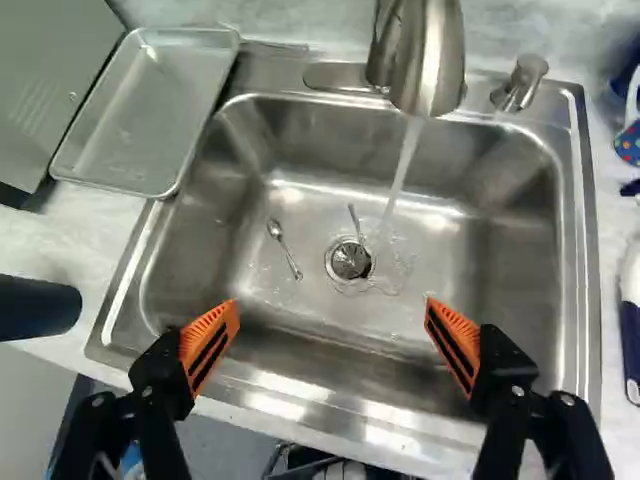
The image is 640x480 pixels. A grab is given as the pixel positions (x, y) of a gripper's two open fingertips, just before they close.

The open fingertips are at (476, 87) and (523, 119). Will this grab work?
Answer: No

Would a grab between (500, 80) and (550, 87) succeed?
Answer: Yes

